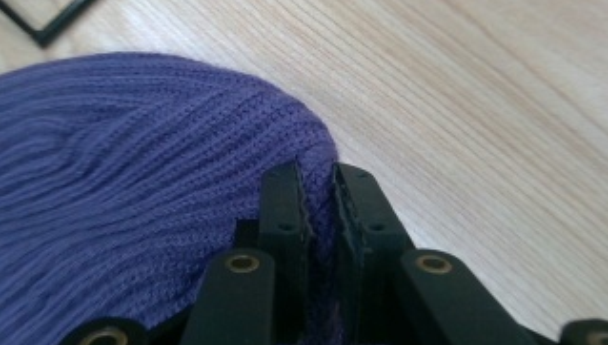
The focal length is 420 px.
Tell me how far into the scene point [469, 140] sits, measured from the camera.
14.1 cm
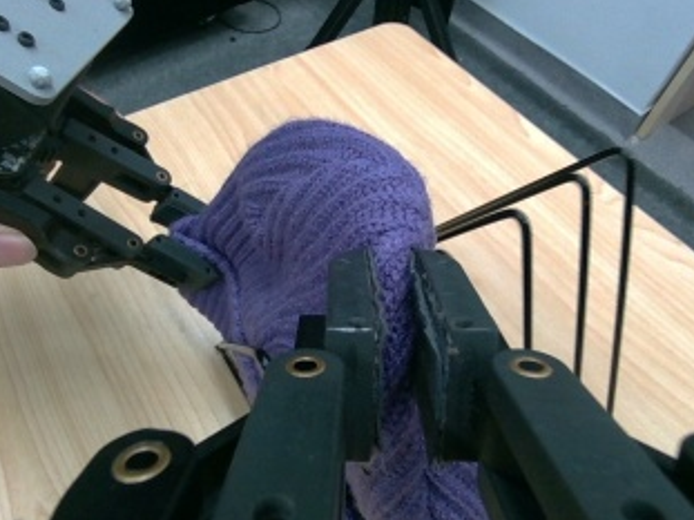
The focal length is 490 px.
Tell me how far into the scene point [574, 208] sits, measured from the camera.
39.8 cm
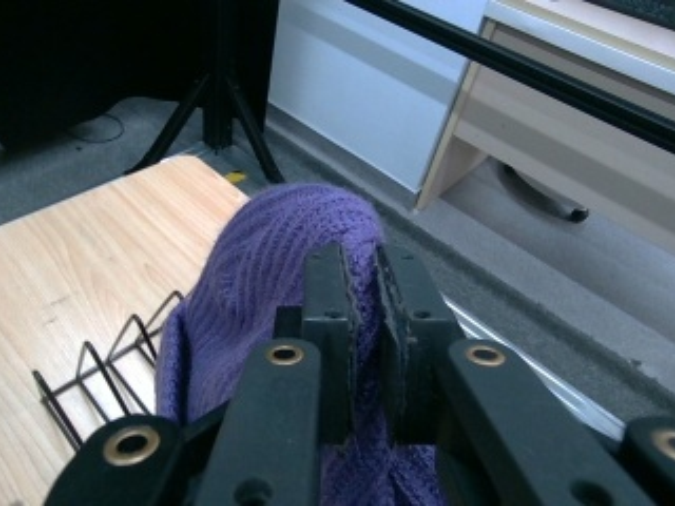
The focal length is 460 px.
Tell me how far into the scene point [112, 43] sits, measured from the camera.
144.2 cm
